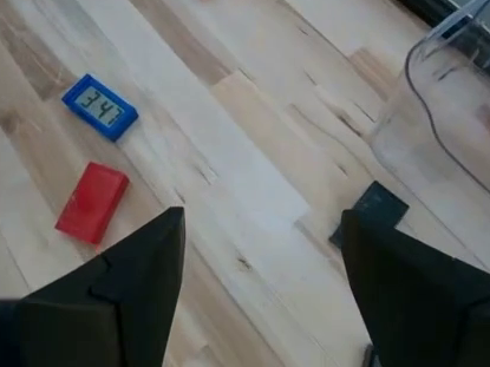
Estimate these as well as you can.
Input: Can you estimate how long the red block at column 100, row 188 is?
Output: 6 cm
Input: The red block at column 100, row 188: how wide?
Output: 4 cm
Input: What distance separates the red block at column 100, row 188 from the camera?
Output: 32 cm
